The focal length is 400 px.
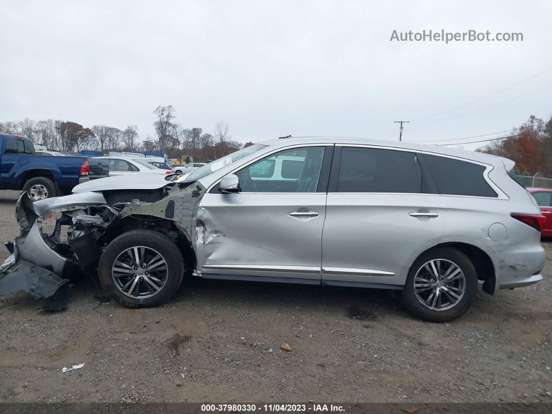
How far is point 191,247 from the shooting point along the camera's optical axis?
418 centimetres

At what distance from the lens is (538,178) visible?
2084 cm

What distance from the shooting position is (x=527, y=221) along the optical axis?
404cm

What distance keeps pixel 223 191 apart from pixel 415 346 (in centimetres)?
235

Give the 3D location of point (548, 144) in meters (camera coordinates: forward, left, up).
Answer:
(41.97, -28.41, 6.53)

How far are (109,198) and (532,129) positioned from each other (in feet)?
201

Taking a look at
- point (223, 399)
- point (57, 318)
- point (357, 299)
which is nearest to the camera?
point (223, 399)

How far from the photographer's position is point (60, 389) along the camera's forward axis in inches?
112

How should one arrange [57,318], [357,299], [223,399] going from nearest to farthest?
[223,399] → [57,318] → [357,299]

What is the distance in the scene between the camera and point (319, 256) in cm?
405

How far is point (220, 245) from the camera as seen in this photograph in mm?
4117

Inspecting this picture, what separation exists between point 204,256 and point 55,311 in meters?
1.60

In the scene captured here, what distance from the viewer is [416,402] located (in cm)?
288

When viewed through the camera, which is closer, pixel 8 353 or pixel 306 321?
pixel 8 353

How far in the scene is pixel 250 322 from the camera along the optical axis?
4020 mm

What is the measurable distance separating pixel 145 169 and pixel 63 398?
37.7ft

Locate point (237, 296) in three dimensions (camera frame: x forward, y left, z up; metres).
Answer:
(4.67, 0.45, -1.03)

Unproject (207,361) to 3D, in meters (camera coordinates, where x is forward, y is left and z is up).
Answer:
(3.29, 0.56, -1.26)

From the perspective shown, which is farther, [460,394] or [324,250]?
[324,250]

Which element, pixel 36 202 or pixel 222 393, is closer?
pixel 222 393

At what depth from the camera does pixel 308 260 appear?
13.3ft

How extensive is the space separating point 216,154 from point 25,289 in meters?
29.3

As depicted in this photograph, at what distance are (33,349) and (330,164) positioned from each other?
3194mm
